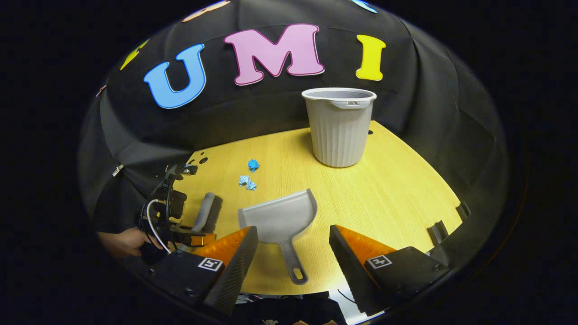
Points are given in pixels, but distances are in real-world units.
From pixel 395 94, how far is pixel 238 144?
83.6 centimetres

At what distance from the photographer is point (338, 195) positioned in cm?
34.9

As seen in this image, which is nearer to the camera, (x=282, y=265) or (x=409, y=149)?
(x=282, y=265)

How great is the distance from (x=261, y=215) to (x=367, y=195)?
27.8 centimetres

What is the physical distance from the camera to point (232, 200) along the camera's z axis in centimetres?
39.2

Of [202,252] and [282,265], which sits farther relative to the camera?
[282,265]

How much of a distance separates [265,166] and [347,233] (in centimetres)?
40.4

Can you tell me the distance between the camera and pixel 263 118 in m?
0.59

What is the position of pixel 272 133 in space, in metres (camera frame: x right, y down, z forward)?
(-0.084, -0.172, 0.657)

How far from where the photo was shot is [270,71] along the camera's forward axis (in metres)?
0.42

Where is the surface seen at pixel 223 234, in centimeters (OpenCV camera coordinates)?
(-17.2, 19.8, 30.5)

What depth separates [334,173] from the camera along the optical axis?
0.41 meters

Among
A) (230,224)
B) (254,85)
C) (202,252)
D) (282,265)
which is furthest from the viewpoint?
(254,85)

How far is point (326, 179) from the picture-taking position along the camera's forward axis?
15.73 inches

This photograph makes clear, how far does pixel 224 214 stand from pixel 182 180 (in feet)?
1.14

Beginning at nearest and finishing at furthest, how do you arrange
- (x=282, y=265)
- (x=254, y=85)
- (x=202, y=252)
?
(x=202, y=252)
(x=282, y=265)
(x=254, y=85)

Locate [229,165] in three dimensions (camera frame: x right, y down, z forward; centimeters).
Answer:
(-23.7, -0.3, 53.2)

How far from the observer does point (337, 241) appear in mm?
110

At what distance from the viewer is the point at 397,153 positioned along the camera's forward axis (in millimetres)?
416

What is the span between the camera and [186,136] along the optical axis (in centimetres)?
57.6

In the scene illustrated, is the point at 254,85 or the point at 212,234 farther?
the point at 254,85

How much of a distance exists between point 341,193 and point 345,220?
0.281 feet

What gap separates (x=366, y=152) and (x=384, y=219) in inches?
10.92
